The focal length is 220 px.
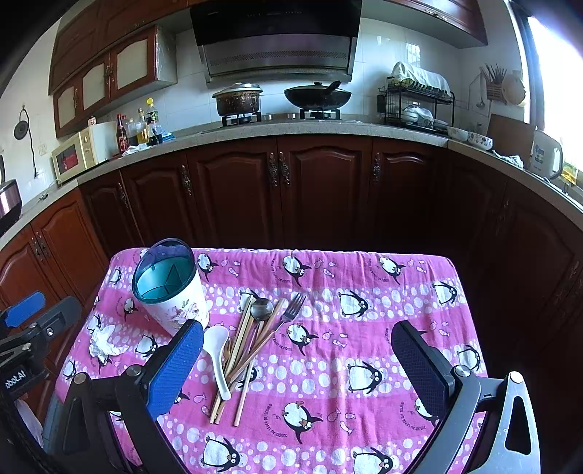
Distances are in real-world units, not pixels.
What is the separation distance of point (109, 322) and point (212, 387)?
0.306 metres

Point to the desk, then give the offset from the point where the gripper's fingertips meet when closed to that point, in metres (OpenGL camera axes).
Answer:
(419,314), offset (0.230, -0.064, -0.230)

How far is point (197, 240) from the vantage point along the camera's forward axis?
3.573ft

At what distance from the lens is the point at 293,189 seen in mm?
949

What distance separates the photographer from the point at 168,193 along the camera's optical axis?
0.924 m

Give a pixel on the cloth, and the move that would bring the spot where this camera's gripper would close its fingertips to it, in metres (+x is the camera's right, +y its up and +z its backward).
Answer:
[328,365], offset (0.051, -0.124, -0.183)

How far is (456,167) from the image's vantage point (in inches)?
29.64

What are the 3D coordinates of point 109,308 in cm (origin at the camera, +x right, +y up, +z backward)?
(-43.6, -11.6, -39.1)

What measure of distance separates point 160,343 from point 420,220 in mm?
1199

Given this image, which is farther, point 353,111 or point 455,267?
point 353,111

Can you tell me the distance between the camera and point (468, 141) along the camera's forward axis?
83.4 cm

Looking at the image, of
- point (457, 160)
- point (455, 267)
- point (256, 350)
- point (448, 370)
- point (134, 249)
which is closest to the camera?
point (448, 370)

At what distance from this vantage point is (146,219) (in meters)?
0.994

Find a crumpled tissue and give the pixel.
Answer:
(104, 341)

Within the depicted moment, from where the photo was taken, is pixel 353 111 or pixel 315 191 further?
pixel 353 111

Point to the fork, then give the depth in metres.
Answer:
(293, 308), 0.405 metres

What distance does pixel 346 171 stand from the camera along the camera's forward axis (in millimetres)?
901

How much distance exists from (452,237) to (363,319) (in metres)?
0.798

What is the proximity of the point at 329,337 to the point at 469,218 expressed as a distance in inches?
32.32

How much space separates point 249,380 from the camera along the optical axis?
296 millimetres

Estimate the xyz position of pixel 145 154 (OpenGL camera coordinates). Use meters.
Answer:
(-0.677, 0.480, -0.779)
